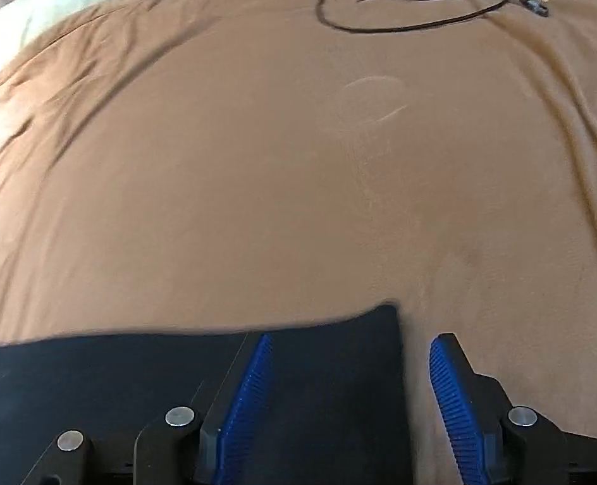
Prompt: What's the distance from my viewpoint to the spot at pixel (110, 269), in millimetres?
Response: 231 millimetres

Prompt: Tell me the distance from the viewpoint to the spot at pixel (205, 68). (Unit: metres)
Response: 0.326 metres

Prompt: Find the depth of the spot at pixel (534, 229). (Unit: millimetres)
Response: 158 millimetres

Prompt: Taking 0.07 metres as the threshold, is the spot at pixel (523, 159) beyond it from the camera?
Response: Yes

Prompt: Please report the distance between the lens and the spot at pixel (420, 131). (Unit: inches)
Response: 8.3 inches

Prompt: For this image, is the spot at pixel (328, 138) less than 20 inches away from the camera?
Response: Yes

